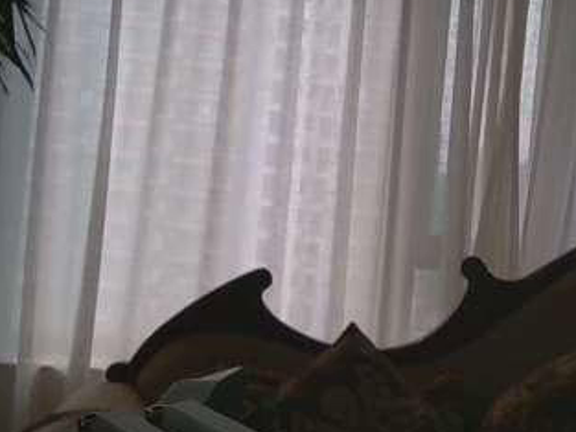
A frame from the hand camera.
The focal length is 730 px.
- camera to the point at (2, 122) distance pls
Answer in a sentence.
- Along the camera's viewing axis, the point at (2, 122) is 2.4 meters out.
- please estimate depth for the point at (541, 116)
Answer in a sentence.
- In this image, the depth of the point at (541, 116) is roughly 2.4 meters.
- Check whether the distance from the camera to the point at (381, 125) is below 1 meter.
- No
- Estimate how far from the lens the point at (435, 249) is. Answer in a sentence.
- The point at (435, 249) lies at roughly 2.4 meters from the camera.
